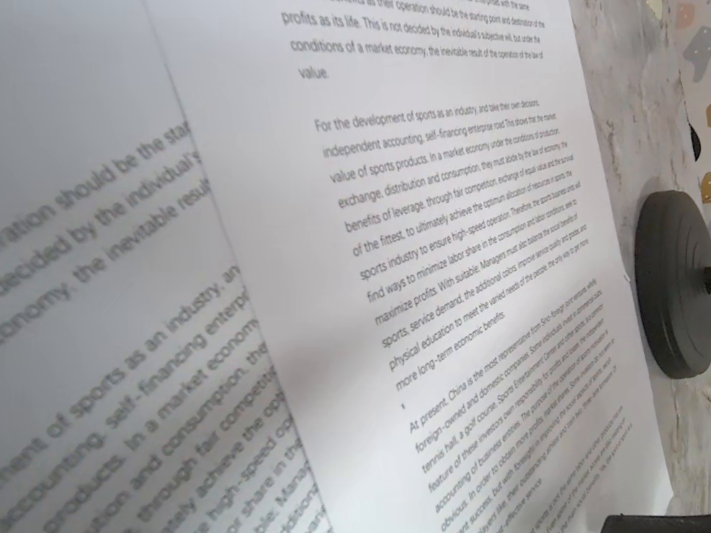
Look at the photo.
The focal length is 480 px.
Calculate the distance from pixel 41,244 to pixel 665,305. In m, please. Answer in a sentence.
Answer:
The segment joining pixel 41,244 and pixel 665,305 has a length of 0.273 metres.
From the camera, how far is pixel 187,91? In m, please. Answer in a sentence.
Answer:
The camera is separated from pixel 187,91 by 0.114 metres.
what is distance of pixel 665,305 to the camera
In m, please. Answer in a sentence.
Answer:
Looking through the camera, pixel 665,305 is about 0.244 metres away.
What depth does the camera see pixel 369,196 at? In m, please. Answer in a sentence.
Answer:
In this image, the depth of pixel 369,196 is roughly 0.140 metres.
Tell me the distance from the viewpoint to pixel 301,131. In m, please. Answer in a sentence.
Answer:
Pixel 301,131 sits 0.130 metres from the camera.
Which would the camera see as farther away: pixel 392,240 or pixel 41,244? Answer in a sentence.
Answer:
Out of pixel 392,240 and pixel 41,244, the one further from the camera is pixel 392,240.
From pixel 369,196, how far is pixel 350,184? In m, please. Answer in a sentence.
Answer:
Pixel 350,184 lies at a distance from pixel 369,196 of about 0.007 metres.
